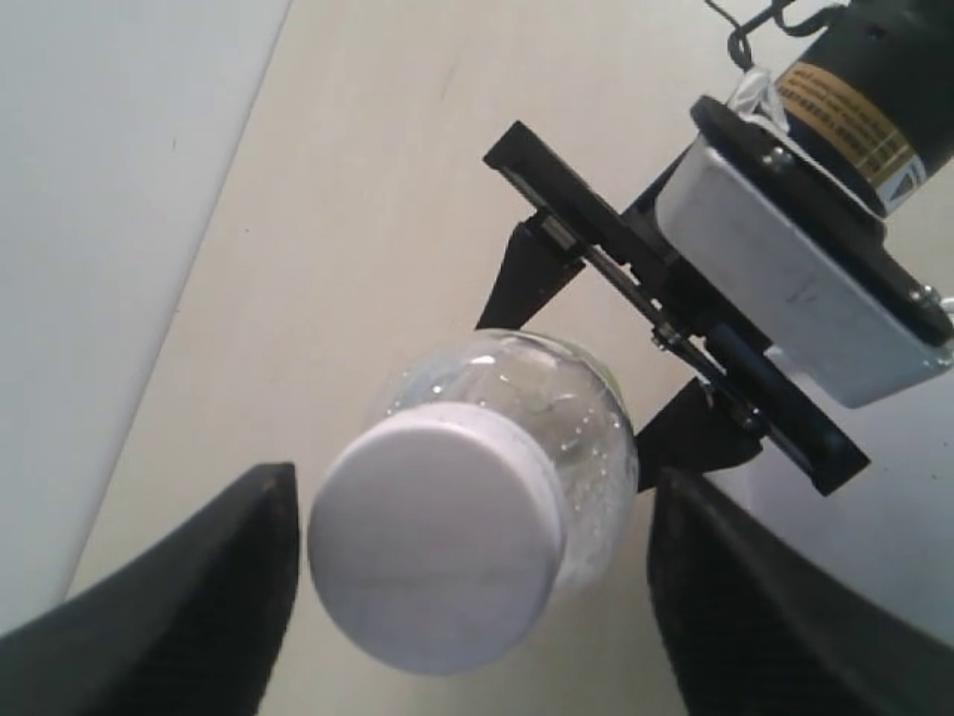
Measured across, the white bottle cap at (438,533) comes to 3.5 centimeters.
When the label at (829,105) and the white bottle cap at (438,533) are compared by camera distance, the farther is the label.
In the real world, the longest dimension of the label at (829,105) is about 5.2 centimeters.
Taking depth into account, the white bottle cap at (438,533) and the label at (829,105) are 18.1 centimeters apart.
